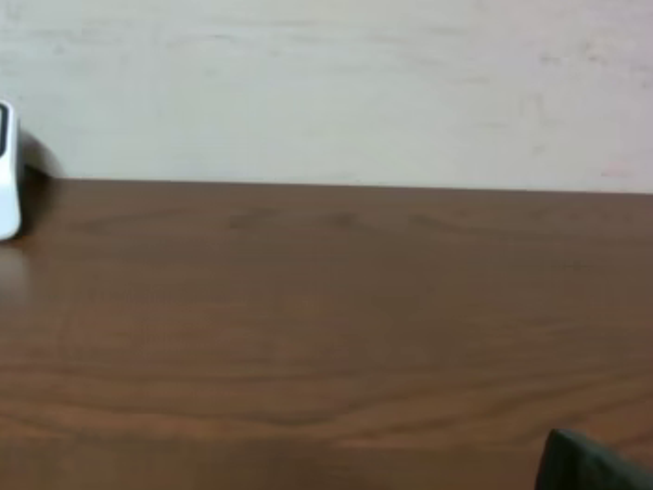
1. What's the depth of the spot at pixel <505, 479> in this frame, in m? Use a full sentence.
Relative to the camera, the spot at pixel <505, 479> sits at a depth of 0.309m.
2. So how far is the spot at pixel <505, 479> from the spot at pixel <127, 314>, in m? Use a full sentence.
The spot at pixel <505, 479> and the spot at pixel <127, 314> are 0.245m apart.
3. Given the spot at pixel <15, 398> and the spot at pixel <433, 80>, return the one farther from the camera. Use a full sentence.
Of the spot at pixel <15, 398> and the spot at pixel <433, 80>, the more remote from the camera is the spot at pixel <433, 80>.
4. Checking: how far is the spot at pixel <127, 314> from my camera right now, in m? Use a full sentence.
The camera's distance to the spot at pixel <127, 314> comes out to 0.389m.
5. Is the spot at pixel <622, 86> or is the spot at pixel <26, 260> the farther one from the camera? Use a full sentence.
Between the spot at pixel <622, 86> and the spot at pixel <26, 260>, the one lying at greater depth is the spot at pixel <622, 86>.
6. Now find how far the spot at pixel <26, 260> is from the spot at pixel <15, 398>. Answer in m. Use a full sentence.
Between the spot at pixel <15, 398> and the spot at pixel <26, 260>, the distance is 0.155m.
